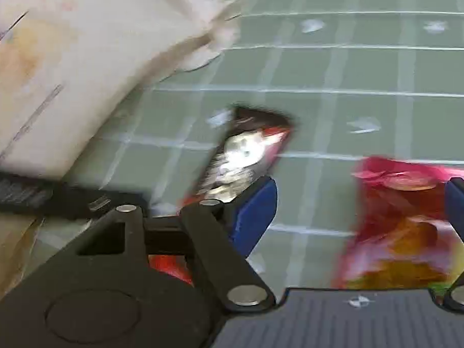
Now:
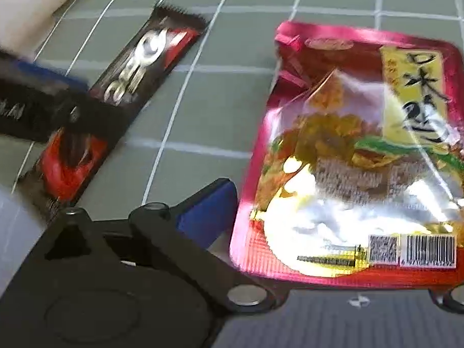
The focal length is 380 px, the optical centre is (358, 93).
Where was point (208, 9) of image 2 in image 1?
hidden
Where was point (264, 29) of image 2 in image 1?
hidden
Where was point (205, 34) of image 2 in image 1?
hidden
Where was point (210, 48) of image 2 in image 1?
out of view
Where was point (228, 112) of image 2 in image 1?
out of view
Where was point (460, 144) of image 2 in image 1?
out of view
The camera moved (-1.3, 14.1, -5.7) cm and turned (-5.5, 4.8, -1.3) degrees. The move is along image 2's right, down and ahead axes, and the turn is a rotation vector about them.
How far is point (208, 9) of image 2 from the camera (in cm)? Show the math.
Same point in image 1: hidden, so can't triangulate
Depth ≈ 22.7 cm
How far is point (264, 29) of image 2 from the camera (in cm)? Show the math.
Same point in image 1: hidden, so can't triangulate
Depth ≈ 21.4 cm
